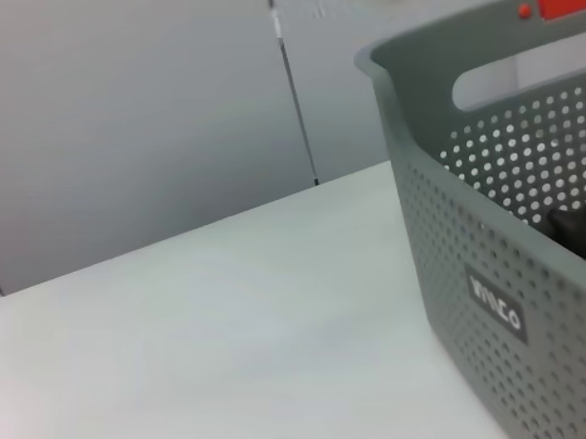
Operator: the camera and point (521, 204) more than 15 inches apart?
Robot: yes
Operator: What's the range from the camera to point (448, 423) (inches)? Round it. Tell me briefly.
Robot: Approximately 18 inches.
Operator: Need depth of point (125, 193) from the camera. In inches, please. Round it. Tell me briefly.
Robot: Depth: 35 inches.
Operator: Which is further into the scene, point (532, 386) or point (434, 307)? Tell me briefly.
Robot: Point (434, 307) lies farther out.
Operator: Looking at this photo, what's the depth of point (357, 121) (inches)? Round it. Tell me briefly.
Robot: About 35 inches from the camera.
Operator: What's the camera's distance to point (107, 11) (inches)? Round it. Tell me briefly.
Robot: That's 32 inches.
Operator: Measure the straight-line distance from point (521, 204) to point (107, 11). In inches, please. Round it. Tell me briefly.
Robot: Just about 19 inches.
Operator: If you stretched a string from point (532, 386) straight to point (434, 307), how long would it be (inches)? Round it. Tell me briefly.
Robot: 5 inches
